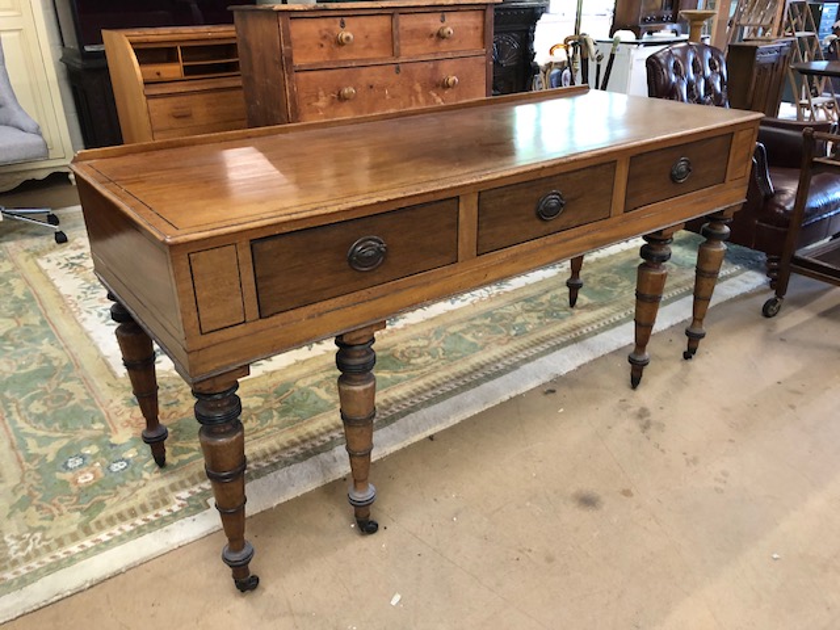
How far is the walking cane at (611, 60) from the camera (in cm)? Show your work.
Endpoints: (617, 35), (603, 90)
Real span ≈ 28.2 cm
Span in the image = √((617 − 603)² + (90 − 35)²) = 57 px
Focal length ≈ 700 px
Distance from the camera = focal length × real span / span in the image = 700 × 28.2 / 57 = 346.3 cm
